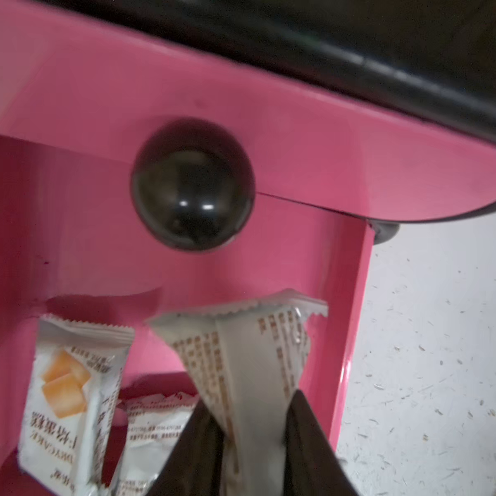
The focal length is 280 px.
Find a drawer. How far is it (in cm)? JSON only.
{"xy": [65, 253], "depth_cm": 14.0}
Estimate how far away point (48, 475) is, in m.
0.133
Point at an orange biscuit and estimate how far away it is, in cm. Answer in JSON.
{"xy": [63, 393], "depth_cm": 13.0}
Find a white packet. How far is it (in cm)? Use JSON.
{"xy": [82, 350], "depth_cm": 13.0}
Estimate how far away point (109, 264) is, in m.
0.145
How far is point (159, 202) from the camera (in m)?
0.062
